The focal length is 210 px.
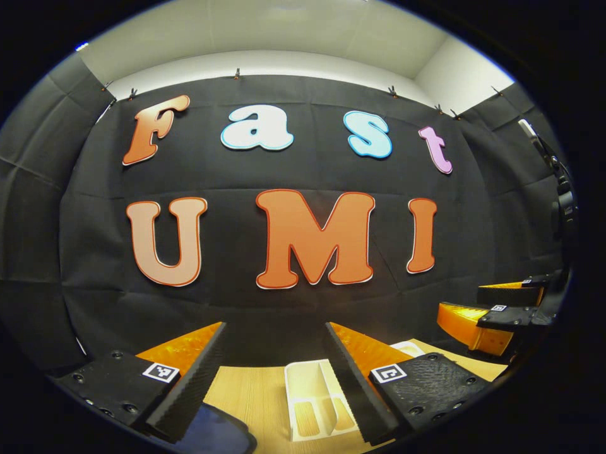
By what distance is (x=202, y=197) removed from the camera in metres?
0.517

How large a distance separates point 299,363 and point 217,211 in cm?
50.6

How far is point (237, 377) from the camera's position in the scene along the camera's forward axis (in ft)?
1.573

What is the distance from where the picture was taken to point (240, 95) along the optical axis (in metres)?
0.555

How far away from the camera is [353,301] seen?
58.5 centimetres

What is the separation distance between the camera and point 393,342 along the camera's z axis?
626mm

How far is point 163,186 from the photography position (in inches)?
19.64

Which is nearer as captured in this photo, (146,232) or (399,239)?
(146,232)

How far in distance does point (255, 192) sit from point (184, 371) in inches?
20.55

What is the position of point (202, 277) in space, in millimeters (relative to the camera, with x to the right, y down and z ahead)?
(-287, 169, 517)

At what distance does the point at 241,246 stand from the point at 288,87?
2.213 feet

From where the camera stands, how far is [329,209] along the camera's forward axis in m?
0.566

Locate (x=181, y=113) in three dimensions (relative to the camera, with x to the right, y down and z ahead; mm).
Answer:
(-407, -466, 507)

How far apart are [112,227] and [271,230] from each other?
0.557 meters

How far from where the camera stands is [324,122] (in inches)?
23.61

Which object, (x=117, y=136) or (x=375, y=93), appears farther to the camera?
(x=375, y=93)

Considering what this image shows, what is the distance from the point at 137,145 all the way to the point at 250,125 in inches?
16.40

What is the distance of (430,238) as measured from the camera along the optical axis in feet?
2.110

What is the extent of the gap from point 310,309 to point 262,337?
19.1 centimetres

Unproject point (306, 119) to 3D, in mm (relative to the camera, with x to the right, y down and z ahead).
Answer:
(24, -409, 591)
